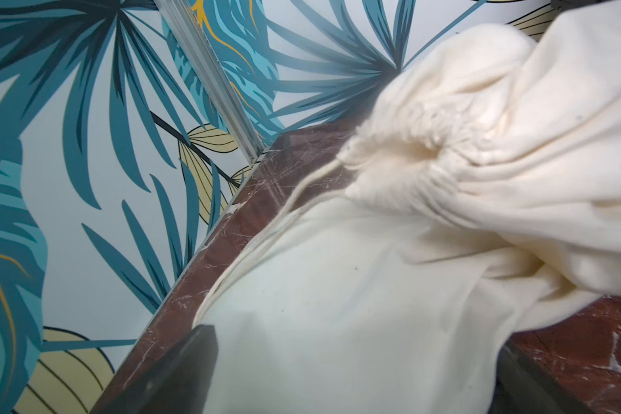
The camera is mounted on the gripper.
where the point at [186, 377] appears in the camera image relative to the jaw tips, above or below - below
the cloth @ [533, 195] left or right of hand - right
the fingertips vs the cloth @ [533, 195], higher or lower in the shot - lower
